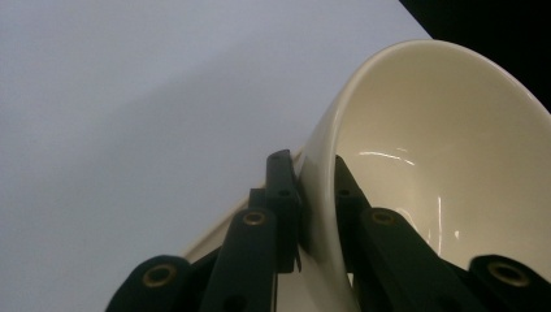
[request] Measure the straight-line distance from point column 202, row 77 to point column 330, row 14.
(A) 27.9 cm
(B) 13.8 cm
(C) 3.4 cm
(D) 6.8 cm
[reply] B
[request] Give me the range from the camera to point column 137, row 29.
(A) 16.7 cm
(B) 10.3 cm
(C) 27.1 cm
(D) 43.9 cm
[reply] A
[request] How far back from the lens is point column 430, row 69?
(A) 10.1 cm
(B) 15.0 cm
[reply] A
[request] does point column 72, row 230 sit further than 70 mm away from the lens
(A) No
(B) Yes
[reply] B
